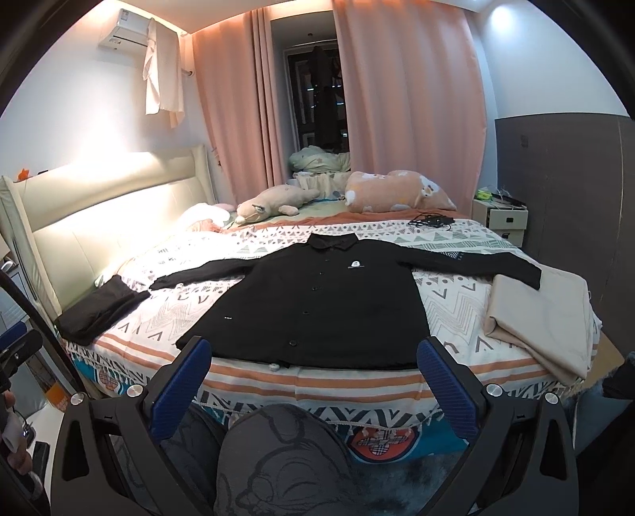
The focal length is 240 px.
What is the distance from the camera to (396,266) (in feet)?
1.99

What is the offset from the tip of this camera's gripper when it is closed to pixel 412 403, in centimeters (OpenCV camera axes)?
(14.5, 15.2, 17.3)

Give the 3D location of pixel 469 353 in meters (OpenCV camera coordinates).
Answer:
(0.237, 0.121, 0.303)

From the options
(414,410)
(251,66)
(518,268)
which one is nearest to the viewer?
(414,410)

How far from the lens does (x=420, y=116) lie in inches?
57.98

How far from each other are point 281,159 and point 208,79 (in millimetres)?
944

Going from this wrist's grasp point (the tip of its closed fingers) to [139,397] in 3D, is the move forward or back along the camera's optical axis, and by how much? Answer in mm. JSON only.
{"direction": "back", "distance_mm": 65}

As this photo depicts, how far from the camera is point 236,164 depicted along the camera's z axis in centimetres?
175.9

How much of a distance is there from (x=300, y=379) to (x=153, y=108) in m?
1.62

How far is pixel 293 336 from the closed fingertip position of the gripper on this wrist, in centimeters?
27.2

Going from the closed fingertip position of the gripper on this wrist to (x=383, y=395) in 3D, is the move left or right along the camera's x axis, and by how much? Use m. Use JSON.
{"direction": "right", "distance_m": 0.100}

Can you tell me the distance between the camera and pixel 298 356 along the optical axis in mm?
346

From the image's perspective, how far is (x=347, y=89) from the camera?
144.9 cm

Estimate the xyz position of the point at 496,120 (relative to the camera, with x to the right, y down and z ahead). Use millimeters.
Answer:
(1655, -1355, 1428)

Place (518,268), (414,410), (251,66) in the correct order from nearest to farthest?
(414,410), (518,268), (251,66)

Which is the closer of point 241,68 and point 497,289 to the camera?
point 497,289

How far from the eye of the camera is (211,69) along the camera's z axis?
1.34m

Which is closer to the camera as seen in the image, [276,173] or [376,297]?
[376,297]

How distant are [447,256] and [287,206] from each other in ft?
3.71

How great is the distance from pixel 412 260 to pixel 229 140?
169.5 cm

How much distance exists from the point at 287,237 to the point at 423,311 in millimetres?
720

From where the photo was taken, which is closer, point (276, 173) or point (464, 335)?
point (464, 335)

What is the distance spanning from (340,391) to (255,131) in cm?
178.8

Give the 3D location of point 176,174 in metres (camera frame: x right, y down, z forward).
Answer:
(-0.951, -0.693, 1.470)

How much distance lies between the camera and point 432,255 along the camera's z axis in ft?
2.07

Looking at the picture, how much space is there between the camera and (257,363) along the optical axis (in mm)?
351

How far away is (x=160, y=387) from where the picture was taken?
7.0cm
